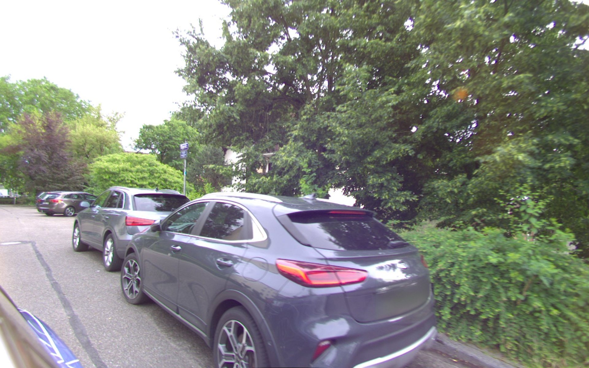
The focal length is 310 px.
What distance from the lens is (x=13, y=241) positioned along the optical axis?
8925 mm

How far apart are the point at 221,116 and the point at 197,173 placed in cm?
1749

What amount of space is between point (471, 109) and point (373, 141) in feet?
5.82

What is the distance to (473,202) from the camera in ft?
20.2

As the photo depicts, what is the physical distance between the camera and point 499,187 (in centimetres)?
472

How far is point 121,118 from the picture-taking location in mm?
40059

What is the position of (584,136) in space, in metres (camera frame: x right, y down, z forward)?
(3.74, -0.57, 3.88)

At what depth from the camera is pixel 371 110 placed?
584 centimetres

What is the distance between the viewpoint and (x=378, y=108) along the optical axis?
18.5 feet

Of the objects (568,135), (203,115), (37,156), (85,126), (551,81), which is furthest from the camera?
(85,126)

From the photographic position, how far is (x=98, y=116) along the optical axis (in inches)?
1517

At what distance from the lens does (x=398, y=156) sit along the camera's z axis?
18.7 ft

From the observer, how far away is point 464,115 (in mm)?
5304

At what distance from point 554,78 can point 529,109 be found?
508 millimetres

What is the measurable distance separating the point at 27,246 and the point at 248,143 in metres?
6.27

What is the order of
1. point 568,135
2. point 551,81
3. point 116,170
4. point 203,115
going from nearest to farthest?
point 568,135 < point 551,81 < point 203,115 < point 116,170

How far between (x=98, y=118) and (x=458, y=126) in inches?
1710

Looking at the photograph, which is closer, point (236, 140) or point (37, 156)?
point (236, 140)

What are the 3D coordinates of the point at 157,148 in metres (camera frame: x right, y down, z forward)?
(-15.98, -4.02, 36.96)

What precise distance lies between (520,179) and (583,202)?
479 centimetres

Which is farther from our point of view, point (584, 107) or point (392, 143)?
point (392, 143)

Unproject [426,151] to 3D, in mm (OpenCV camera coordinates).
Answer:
(2800, -638, 6280)
